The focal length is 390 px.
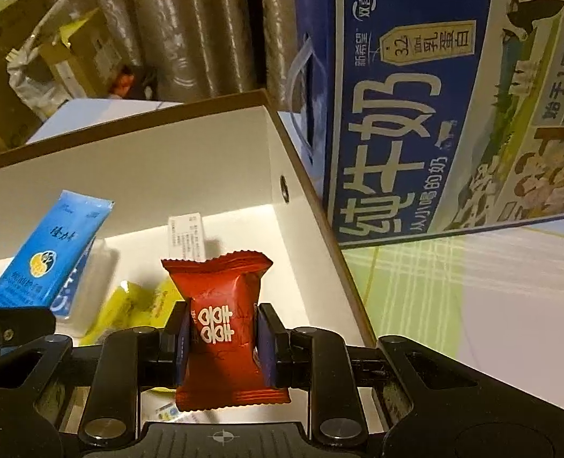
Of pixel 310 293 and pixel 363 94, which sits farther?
pixel 310 293

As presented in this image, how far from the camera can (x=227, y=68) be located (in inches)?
54.42

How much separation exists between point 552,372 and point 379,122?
0.23 meters

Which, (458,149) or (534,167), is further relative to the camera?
(534,167)

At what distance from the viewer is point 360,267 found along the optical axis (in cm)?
31.2

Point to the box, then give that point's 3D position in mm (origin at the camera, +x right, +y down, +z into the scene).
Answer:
(117, 177), at (-124, -39, 283)

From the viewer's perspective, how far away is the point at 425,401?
2.59 inches

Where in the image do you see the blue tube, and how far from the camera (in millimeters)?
[52,253], 192 millimeters

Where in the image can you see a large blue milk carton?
(465,102)

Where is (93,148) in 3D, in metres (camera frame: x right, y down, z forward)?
(-0.132, -0.057, 0.258)

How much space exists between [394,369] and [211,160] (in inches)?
9.57

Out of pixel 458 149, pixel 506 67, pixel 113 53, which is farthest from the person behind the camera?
pixel 113 53

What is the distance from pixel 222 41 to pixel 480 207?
1240mm

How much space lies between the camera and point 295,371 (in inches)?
3.95

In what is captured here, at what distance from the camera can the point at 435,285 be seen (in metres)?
0.30

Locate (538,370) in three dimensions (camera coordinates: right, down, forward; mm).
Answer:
(198, 106, 245)

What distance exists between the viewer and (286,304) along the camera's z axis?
0.29 metres

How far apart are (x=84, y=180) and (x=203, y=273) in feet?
0.62

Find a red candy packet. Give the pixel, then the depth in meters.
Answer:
(221, 329), 0.128 meters

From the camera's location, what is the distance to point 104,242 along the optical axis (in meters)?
0.33

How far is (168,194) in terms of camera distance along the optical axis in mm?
311
